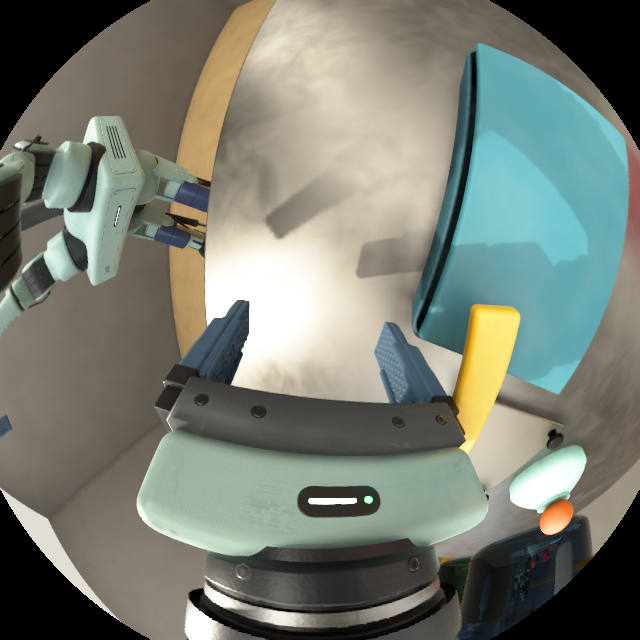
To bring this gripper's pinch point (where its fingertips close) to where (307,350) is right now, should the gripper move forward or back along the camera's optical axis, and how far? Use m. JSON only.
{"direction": "forward", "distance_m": 0.078}

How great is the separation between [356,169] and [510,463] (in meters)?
0.38

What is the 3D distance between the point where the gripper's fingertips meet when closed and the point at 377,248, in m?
0.08

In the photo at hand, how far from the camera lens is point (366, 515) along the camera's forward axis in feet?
0.11

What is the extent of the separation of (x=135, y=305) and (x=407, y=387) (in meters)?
1.96

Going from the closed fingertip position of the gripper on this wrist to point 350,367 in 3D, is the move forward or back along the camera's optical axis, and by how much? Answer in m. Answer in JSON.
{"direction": "forward", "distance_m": 0.064}

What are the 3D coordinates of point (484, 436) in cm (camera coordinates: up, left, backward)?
(-12.9, -18.2, -16.9)

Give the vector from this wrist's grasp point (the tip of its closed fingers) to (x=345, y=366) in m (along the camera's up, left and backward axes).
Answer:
(-0.042, -0.029, -0.066)

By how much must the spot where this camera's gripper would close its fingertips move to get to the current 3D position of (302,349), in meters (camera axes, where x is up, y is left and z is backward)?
(-0.026, 0.016, -0.080)

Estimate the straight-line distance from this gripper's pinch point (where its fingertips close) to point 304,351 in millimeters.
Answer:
86

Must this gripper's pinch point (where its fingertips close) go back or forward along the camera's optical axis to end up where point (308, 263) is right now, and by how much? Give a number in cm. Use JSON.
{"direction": "forward", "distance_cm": 4.1}

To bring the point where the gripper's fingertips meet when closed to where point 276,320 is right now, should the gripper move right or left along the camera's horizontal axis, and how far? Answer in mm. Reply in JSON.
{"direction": "left", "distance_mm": 44}

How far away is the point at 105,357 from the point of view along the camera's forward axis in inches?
43.86

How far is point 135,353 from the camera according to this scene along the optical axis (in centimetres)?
141.1

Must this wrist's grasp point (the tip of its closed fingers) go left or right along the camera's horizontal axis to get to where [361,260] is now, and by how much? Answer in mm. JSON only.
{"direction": "right", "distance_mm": 37}

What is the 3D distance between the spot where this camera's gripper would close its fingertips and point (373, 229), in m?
0.09

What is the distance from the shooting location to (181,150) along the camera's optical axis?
3.493ft

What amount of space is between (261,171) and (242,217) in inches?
2.08

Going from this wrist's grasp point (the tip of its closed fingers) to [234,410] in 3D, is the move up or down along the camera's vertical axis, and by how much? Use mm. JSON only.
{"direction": "down", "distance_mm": 20}

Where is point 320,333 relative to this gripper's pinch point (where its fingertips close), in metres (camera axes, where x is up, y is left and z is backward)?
(-0.008, -0.003, -0.064)
